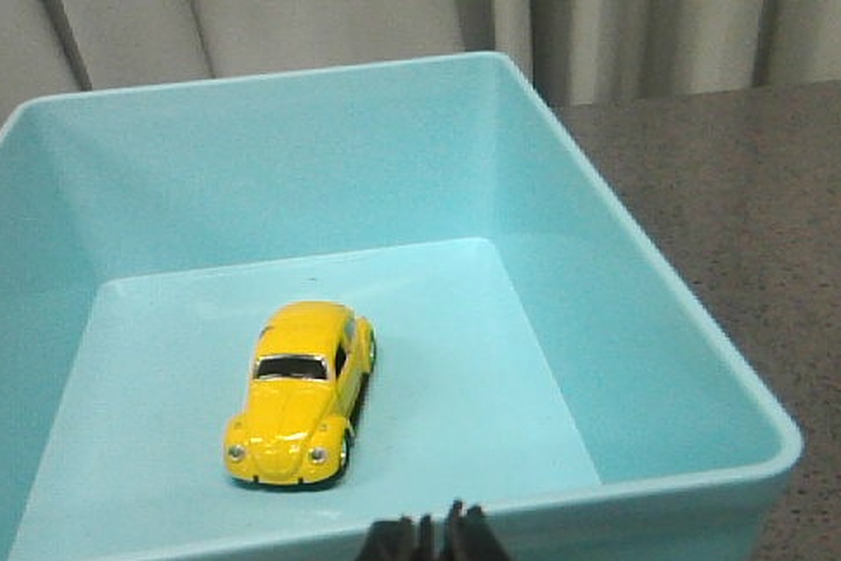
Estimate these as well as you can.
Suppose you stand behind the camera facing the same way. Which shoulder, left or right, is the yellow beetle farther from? Right.
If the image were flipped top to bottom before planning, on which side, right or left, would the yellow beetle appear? Left.
